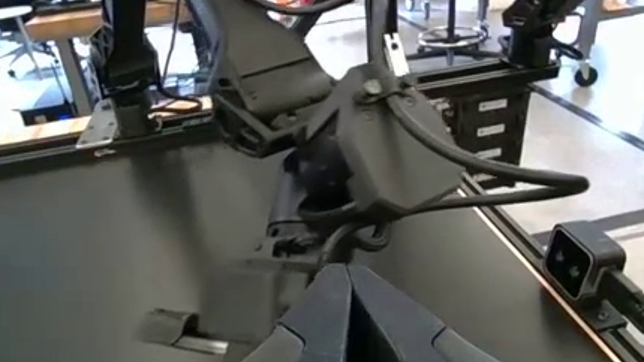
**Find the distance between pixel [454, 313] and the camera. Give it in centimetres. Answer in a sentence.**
I'd estimate 36.8 cm.

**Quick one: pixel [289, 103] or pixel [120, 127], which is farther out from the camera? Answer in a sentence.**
I'd go with pixel [120, 127].

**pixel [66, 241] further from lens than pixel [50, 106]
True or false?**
False

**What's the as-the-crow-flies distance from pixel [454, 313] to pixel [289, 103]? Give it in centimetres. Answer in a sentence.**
I get 20.1 cm.

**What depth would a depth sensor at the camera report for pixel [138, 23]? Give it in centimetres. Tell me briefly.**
56.4 cm.

